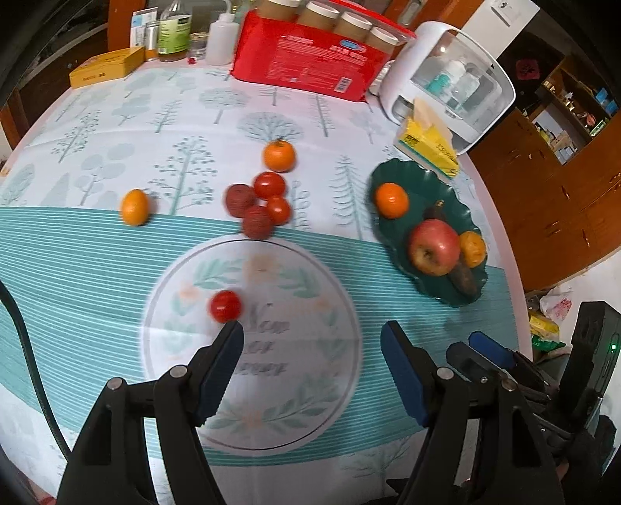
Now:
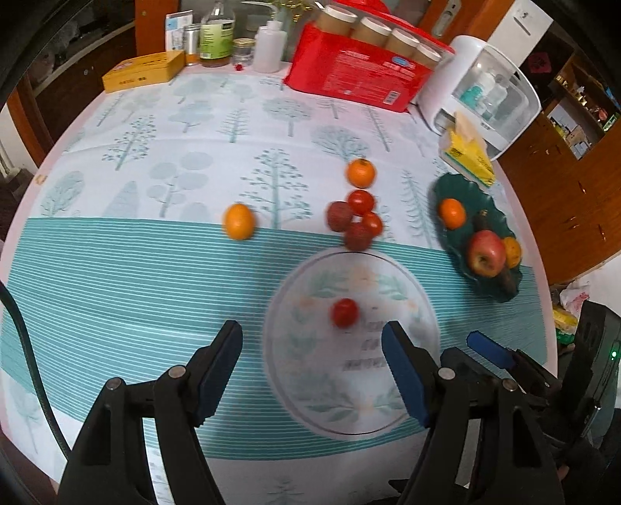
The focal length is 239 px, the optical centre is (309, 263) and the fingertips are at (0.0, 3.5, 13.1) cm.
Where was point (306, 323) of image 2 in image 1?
[186, 314]
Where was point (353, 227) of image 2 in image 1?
[252, 212]
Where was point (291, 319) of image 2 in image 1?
[170, 309]
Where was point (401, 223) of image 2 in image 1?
[324, 210]
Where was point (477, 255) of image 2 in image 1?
[420, 247]
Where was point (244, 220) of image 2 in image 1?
[138, 205]
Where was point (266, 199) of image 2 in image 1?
[171, 186]
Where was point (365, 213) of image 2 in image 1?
[270, 196]
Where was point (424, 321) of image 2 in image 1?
[340, 323]
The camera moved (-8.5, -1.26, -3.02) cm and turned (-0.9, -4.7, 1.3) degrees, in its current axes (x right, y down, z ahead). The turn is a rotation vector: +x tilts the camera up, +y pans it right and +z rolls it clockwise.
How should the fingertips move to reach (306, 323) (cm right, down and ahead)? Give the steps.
Same point in image 1: (186, 314)
Lens distortion: too large to triangulate
Estimated depth ~ 21.7 cm
Right of the camera = (x - centre x) * depth / focal length = (306 - 309) * 21.7 / 239 = -0.3 cm
Down from the camera = (y - centre y) * depth / focal length = (323 - 263) * 21.7 / 239 = 5.4 cm
Offset = (right, down, depth) - fingertips = (-0.3, 5.4, 21.7) - (0.0, 3.5, 13.1) = (-0.3, 1.9, 8.6) cm
Between the fingers? no
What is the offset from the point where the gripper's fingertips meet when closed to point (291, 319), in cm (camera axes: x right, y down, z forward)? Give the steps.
Same point in image 1: (170, 309)
Lens distortion: too large to triangulate
Estimated depth ~ 21.5 cm
Right of the camera = (x - centre x) * depth / focal length = (291 - 309) * 21.5 / 239 = -1.6 cm
Down from the camera = (y - centre y) * depth / focal length = (319 - 263) * 21.5 / 239 = 5.0 cm
Offset = (right, down, depth) - fingertips = (-1.6, 5.0, 21.5) - (0.0, 3.5, 13.1) = (-1.6, 1.5, 8.4) cm
Between the fingers? no
